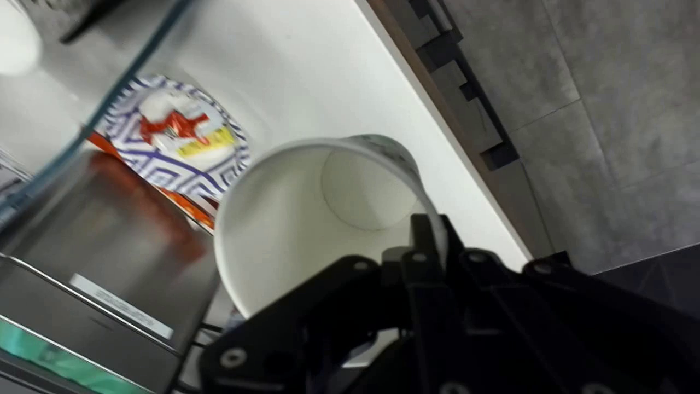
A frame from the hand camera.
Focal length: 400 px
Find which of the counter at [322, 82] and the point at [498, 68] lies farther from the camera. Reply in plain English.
Of the pair the counter at [322, 82] and the point at [498, 68], the one farther out is the point at [498, 68].

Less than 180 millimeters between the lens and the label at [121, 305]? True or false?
False

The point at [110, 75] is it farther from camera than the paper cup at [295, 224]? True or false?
True

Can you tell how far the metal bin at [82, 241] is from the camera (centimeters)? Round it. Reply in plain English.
The metal bin at [82, 241] sits 42 centimeters from the camera.

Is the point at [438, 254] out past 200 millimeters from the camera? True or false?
False

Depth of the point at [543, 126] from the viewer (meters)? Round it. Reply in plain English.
The point at [543, 126] lies at roughly 1.34 meters from the camera.

